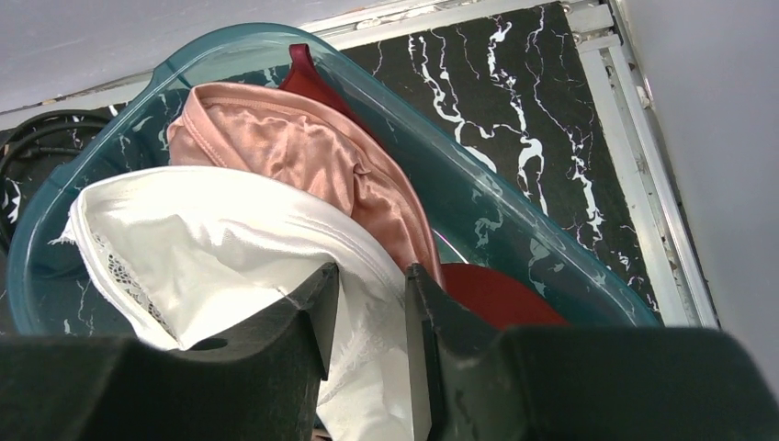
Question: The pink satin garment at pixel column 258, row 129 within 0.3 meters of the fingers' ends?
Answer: yes

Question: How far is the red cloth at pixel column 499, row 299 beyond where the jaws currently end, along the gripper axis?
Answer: around 0.046 meters

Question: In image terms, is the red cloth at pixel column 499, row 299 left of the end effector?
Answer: no

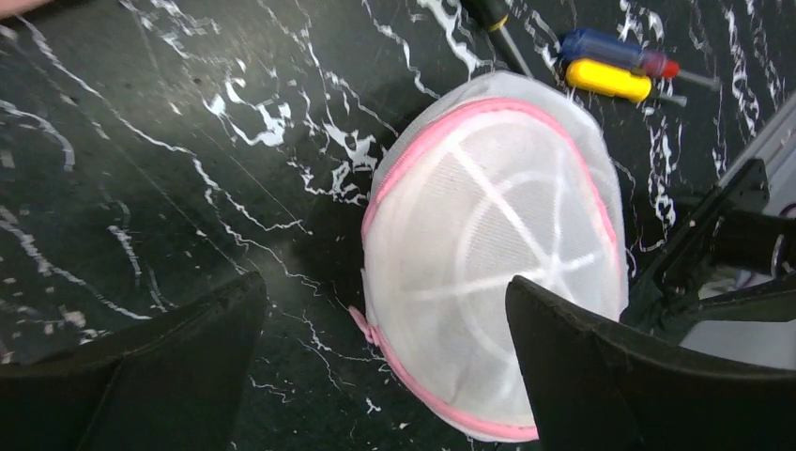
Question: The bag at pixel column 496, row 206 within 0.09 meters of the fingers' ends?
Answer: yes

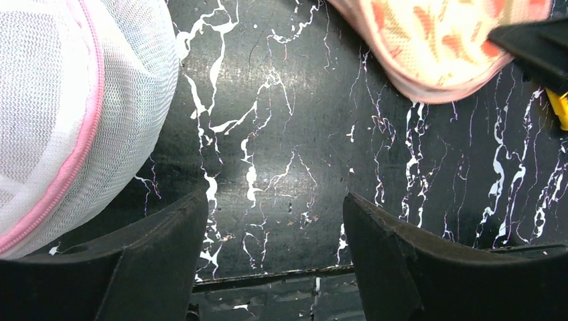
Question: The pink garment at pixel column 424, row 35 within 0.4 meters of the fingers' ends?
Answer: yes

